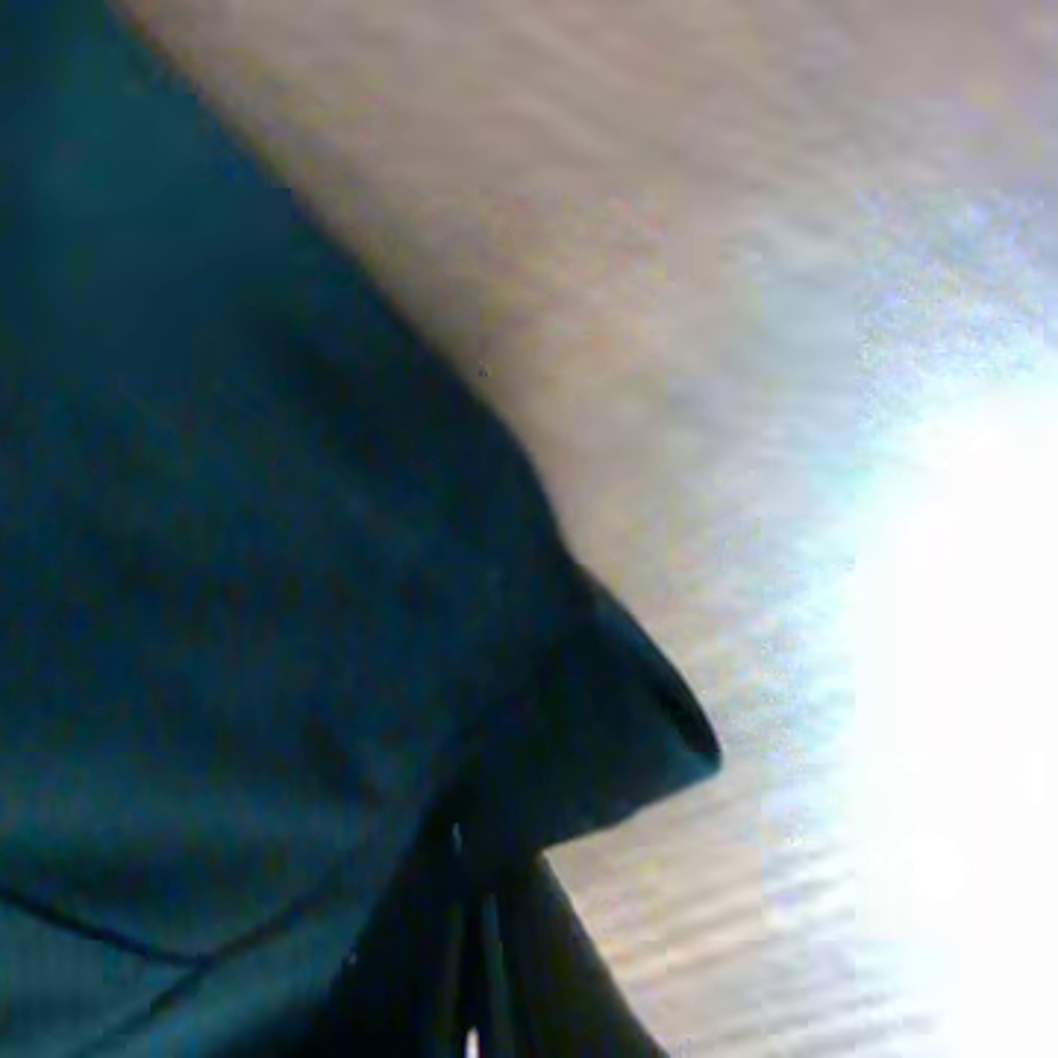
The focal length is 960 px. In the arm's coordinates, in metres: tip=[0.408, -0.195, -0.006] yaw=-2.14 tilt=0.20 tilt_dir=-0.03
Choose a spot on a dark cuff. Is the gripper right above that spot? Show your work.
Dark cuff: at (601, 721)
Where the gripper would land: (472, 854)
Gap right in the image ≈ 0.012 m
Gap up in the image ≈ 0.016 m
Image right, in the arm's axes = (cos(yaw), sin(yaw)) = (cos(-2.14), sin(-2.14)) = (-0.539, -0.842)
Image up, in the arm's axes = (-sin(yaw), cos(yaw)) = (0.842, -0.539)
Move = gap right * image right + gap up * image up = 0.012 * (-0.539, -0.842) + 0.016 * (0.842, -0.539) = (0.007, -0.019) m
New position = tip + move = (0.408, -0.195) + (0.007, -0.019) = (0.415, -0.214) m
Length of the move = sqrt(0.007^2 + (-0.019)^2) = 0.02025 m
Lined up (within 0.02 m)? 0.02025 >= 0.02, so no
